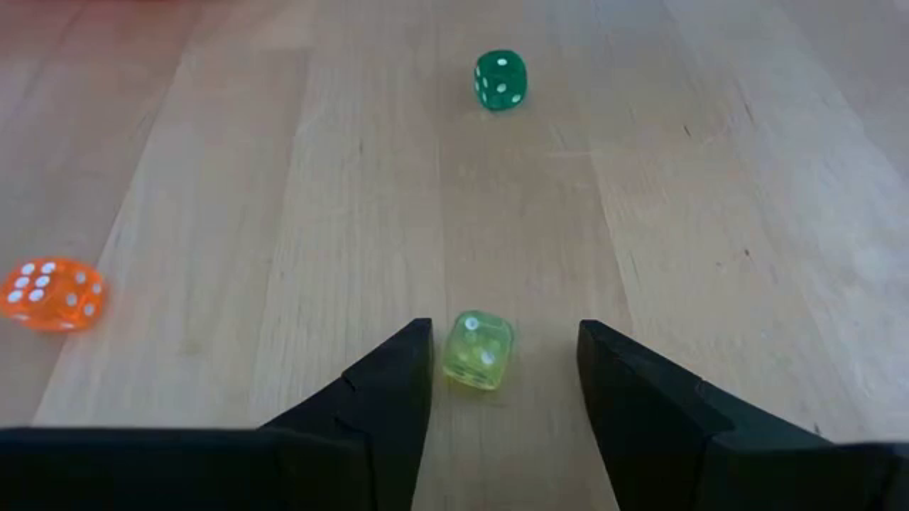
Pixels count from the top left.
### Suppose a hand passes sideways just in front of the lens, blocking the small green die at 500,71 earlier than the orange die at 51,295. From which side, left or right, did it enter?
right

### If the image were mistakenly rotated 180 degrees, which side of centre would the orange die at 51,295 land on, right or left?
right

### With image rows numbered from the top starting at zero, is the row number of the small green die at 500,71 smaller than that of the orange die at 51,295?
yes

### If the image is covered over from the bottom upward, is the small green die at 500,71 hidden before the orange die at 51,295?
no

